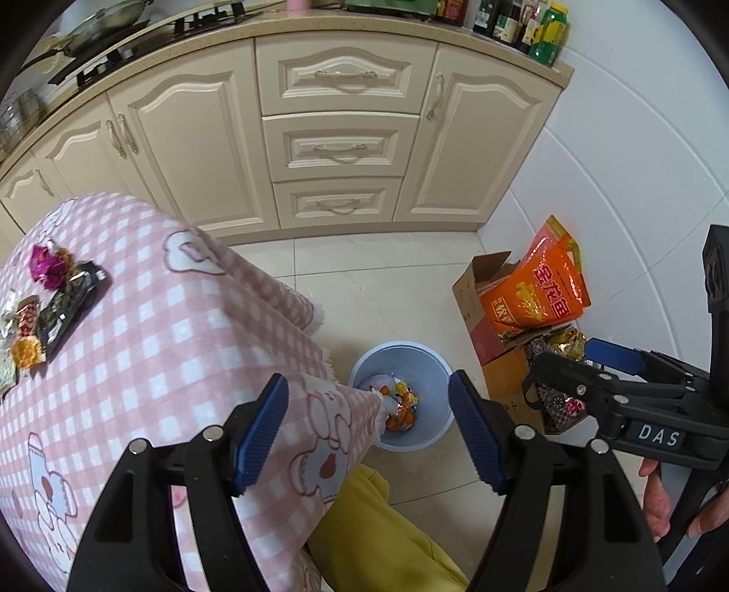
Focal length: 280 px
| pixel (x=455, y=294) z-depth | 981 mm |
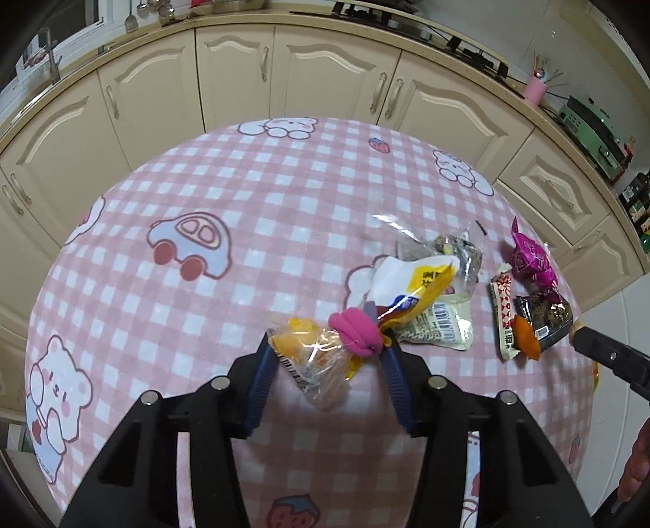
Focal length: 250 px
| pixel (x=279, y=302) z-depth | 138 mm |
